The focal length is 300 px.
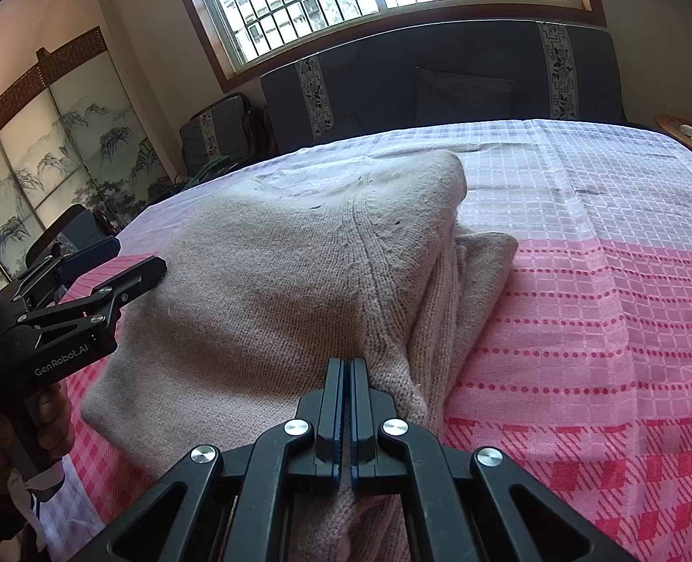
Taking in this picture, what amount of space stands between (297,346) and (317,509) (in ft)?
0.241

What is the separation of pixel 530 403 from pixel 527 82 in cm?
113.2

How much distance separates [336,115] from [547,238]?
1219 mm

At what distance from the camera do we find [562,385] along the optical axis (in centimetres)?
10.8

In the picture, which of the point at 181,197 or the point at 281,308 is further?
the point at 181,197

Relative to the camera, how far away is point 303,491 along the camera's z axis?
0.065 metres

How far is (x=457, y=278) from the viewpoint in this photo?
5.76 inches

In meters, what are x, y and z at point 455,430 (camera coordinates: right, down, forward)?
(0.047, 0.065, 0.115)

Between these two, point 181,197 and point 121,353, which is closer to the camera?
point 121,353

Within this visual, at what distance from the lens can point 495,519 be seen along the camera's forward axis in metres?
0.042

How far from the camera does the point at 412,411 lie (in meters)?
0.093

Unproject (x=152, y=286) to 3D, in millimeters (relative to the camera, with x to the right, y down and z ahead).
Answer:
(-120, 3, 162)

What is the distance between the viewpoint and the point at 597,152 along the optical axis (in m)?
0.237

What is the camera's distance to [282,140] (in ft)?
4.412

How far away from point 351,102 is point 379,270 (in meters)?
1.223

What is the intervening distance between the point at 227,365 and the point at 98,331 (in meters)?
0.067

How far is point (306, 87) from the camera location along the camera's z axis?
1144 millimetres

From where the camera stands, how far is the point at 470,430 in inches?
4.41

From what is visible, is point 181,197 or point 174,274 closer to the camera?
point 174,274

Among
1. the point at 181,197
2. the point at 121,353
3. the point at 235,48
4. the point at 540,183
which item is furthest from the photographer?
the point at 235,48

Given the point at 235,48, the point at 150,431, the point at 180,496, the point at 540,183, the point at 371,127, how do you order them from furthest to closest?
the point at 235,48, the point at 371,127, the point at 540,183, the point at 150,431, the point at 180,496

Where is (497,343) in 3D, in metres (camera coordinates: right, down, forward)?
(0.077, 0.031, 0.138)

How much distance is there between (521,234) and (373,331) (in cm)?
14.5
